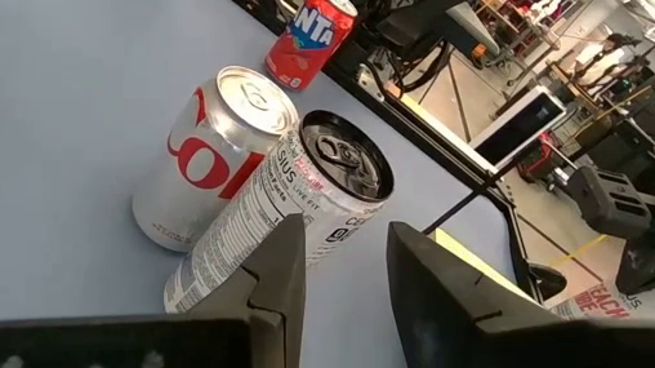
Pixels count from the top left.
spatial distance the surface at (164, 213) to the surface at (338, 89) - 419 millimeters
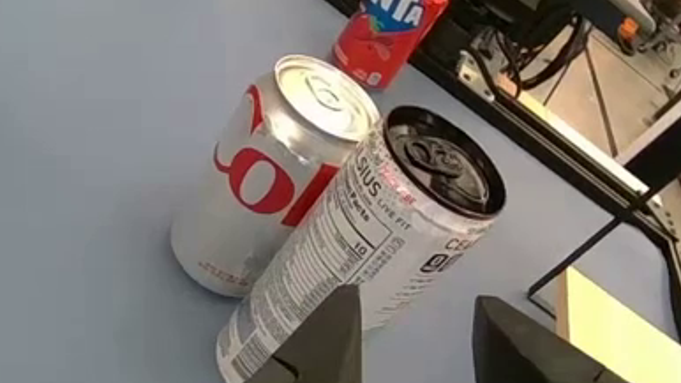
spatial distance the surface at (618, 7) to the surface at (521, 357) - 1113 millimeters
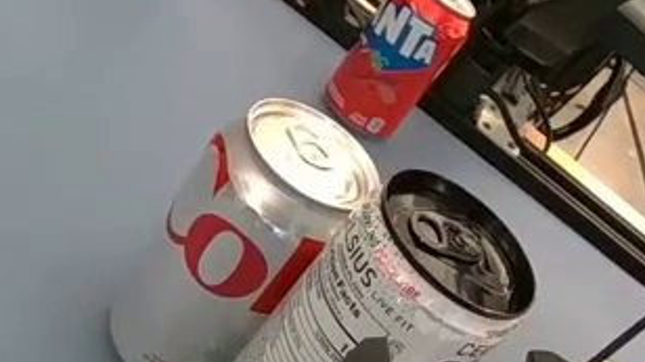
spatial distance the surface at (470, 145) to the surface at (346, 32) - 156 millimeters
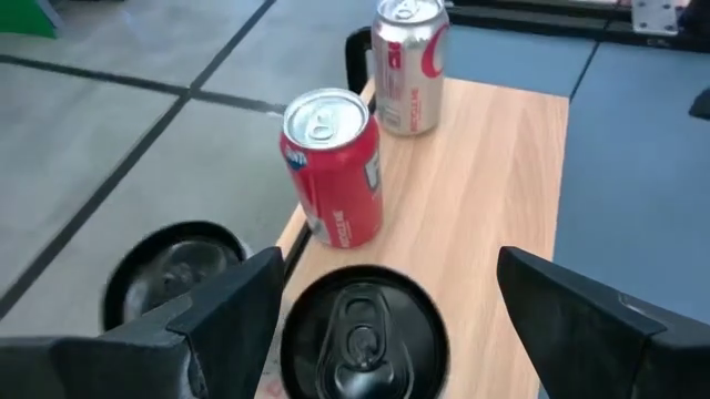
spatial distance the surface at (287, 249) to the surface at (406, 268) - 116 millimeters
